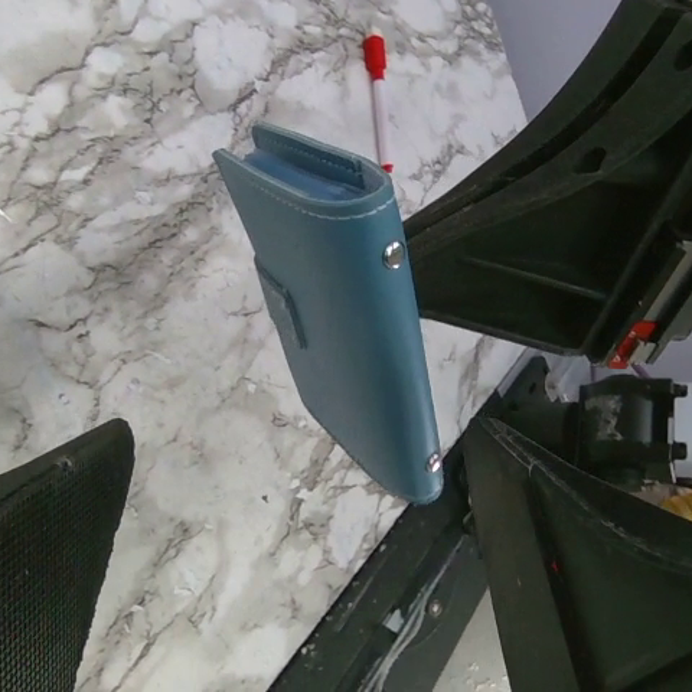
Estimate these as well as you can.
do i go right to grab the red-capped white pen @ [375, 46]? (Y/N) Y
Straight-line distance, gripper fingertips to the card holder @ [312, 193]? approximately 2.2 in
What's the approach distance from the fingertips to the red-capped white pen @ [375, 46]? approximately 16.0 in
